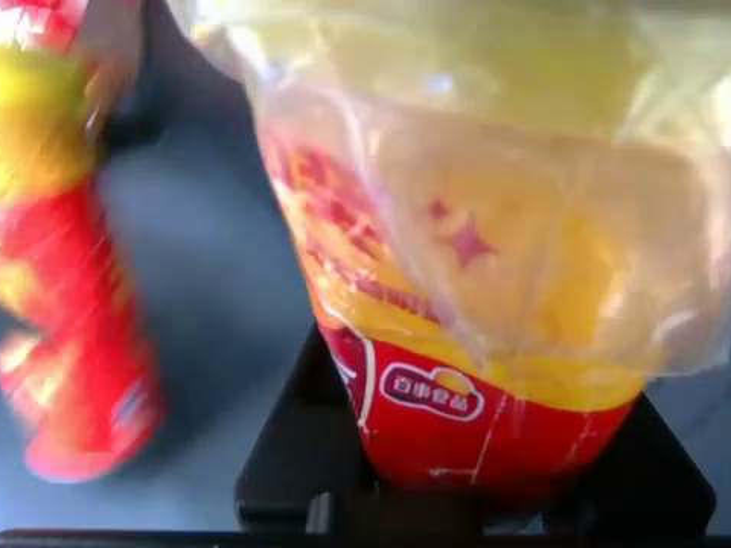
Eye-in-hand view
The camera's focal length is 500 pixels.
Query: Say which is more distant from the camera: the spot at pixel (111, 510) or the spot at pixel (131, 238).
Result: The spot at pixel (131, 238).
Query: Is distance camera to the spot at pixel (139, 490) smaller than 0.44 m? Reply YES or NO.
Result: YES.
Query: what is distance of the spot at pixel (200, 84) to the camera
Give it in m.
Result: 0.53 m.
